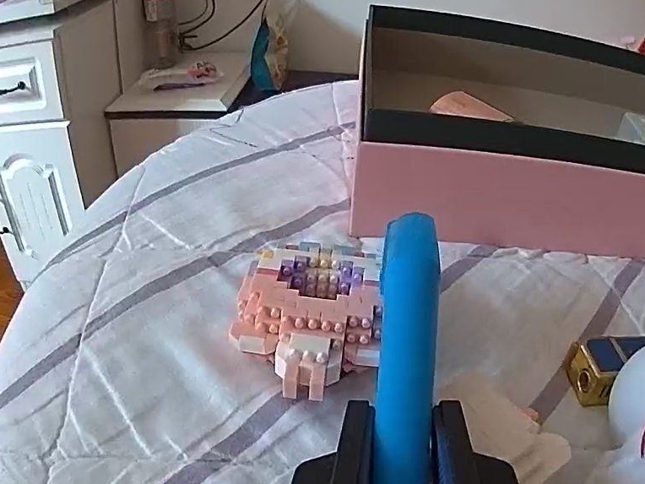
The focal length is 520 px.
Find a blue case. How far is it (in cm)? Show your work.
Pixel: (411, 270)
Endpoints: (377, 373), (433, 376)
Size in the image = √((433 - 377)² + (376 - 373)²) = 56 px
Physical size ≈ 1.2 cm
Depth = focal length × physical size / size in the image = 520 × 1.2 / 56 = 11.1 cm
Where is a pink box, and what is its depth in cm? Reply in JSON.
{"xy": [618, 152], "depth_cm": 20.8}
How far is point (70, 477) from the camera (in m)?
0.12
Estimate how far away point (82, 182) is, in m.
0.95
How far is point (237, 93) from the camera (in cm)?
109.0
